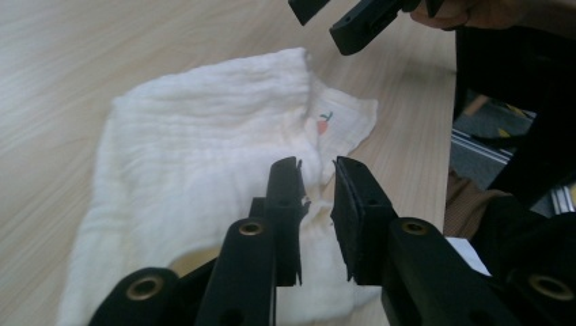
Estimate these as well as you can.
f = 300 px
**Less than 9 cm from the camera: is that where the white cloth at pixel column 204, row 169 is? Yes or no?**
no

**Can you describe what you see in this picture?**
My black gripper jaws are over a crumpled cloth on a wooden-looking table, with a person's hand and another black gripper-like device near the top right.

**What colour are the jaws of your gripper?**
The jaws of my gripper are black.

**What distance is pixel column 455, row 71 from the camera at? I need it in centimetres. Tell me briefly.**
Pixel column 455, row 71 sits about 33.2 cm away.

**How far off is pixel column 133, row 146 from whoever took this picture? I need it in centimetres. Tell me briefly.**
I'd estimate 17.2 cm.

